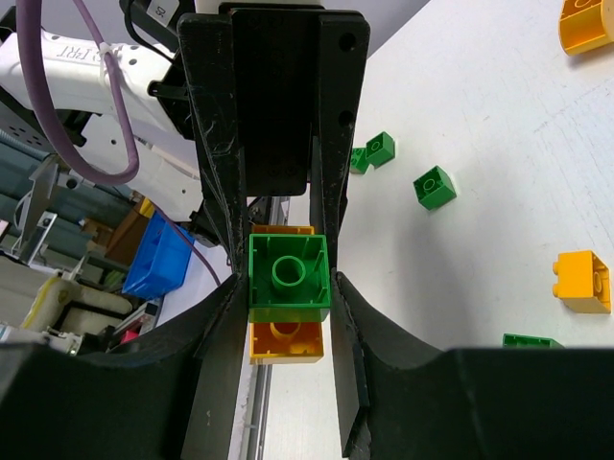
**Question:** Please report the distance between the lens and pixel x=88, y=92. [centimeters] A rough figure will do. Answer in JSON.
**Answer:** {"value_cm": 34}

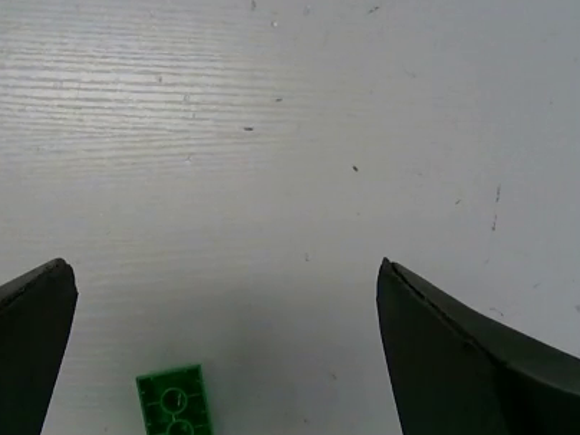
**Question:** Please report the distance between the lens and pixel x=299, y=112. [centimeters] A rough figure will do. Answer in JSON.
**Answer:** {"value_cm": 30}

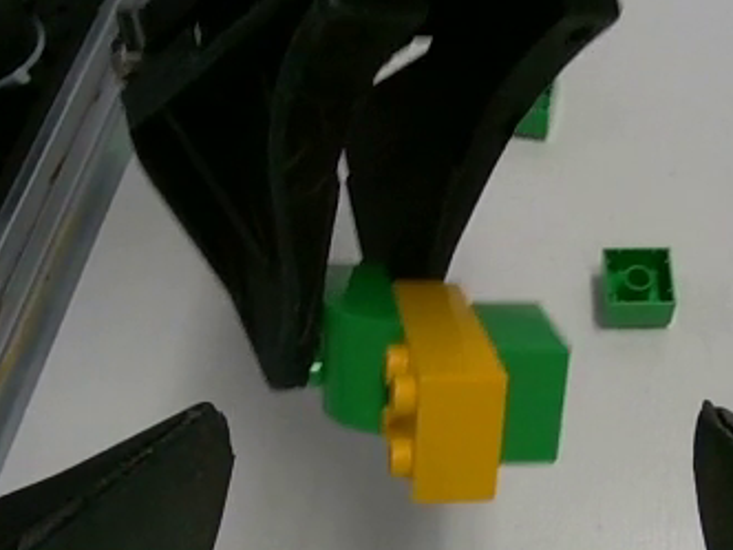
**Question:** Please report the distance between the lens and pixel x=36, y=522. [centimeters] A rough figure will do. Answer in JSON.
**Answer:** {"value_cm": 10}

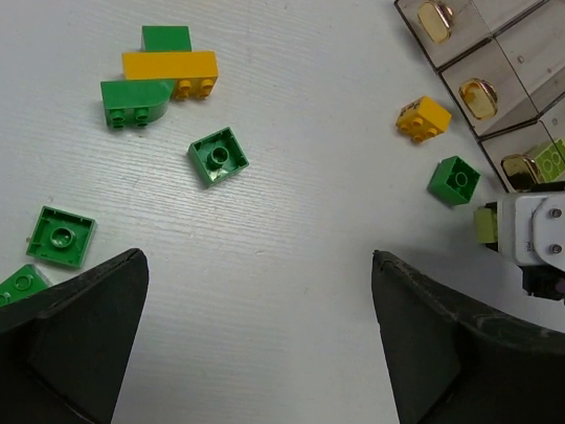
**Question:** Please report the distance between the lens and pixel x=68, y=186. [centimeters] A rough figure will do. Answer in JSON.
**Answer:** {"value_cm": 28}

